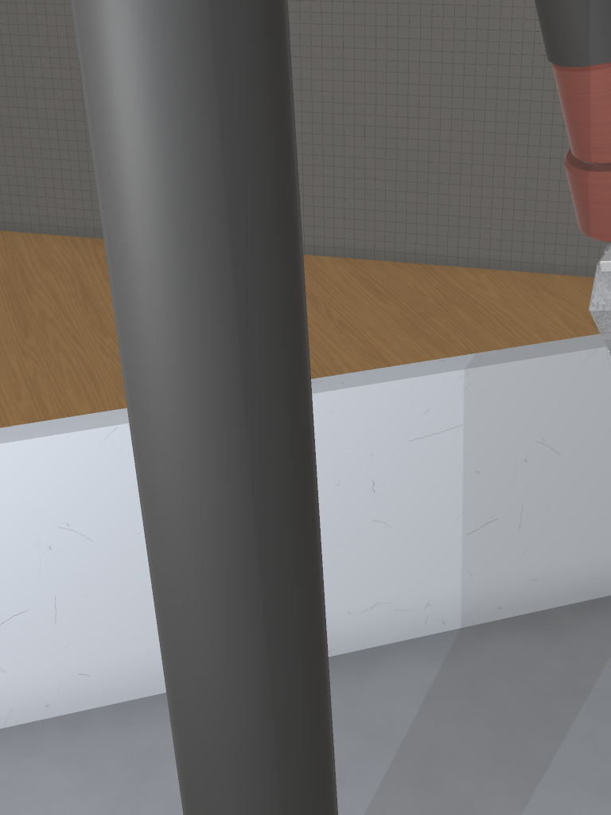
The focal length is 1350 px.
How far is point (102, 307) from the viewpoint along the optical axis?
3.398 metres

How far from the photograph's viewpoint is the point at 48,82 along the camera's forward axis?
3.715 meters

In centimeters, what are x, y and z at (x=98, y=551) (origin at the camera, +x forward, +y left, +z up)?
(80.2, 12.4, -8.6)

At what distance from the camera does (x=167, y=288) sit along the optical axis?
0.383 meters

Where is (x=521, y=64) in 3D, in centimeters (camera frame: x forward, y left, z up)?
(334.7, -53.7, 85.2)

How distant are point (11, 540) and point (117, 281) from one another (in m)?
0.419

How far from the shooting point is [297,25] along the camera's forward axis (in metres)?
3.457

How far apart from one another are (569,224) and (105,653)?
2844 mm

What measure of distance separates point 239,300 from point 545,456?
1.738ft

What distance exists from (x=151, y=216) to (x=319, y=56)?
3.220 meters

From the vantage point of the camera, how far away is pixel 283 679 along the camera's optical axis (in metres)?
0.455

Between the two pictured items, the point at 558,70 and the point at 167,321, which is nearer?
the point at 167,321

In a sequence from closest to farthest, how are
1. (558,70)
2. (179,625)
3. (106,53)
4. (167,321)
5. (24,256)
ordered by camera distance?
1. (106,53)
2. (167,321)
3. (179,625)
4. (558,70)
5. (24,256)

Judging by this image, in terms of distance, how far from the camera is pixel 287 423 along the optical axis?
1.356ft

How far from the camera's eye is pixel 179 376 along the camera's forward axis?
0.396 m

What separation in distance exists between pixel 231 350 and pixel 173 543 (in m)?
0.074

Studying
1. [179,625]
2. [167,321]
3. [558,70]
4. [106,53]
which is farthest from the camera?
[558,70]

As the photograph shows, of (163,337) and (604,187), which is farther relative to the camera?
(604,187)

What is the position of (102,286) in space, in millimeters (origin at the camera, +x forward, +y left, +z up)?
(3535, 534, 319)

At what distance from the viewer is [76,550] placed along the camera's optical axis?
79.7 cm

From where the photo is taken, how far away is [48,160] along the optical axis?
3.819 meters

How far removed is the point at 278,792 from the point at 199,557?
10.3cm

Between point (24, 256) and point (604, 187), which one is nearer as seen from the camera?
point (604, 187)
